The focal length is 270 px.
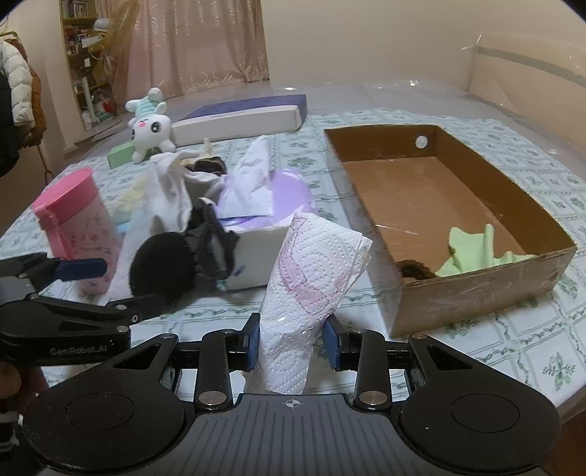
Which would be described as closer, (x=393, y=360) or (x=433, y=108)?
(x=393, y=360)

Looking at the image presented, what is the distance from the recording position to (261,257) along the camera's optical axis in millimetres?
234

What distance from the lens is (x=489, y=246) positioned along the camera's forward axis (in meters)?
0.221

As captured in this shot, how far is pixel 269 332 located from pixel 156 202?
0.694 ft

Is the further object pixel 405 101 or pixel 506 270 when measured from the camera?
pixel 405 101

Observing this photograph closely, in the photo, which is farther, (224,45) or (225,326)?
(224,45)

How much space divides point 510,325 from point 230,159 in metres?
0.535

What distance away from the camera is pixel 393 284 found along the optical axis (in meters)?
0.182

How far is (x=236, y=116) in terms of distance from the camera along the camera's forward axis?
23.21 inches

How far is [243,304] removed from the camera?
0.246 metres

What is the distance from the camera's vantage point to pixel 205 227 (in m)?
0.247

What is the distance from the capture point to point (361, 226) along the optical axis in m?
0.258

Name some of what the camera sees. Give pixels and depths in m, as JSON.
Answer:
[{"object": "tissue box", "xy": [256, 253], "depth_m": 0.231}, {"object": "cardboard box", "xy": [476, 289], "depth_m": 0.174}, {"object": "green cloth", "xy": [473, 253], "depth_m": 0.244}, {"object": "counter", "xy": [513, 330], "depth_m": 0.182}, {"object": "folded paper towel", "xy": [311, 278], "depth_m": 0.144}]

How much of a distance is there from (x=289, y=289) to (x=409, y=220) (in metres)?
0.228

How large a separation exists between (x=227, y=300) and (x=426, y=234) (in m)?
0.228

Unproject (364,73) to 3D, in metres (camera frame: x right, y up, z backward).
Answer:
(0.390, 0.970, -1.215)

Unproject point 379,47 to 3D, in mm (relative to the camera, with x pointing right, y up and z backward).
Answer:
(465, 1102, -1107)

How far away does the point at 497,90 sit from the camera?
0.977 m
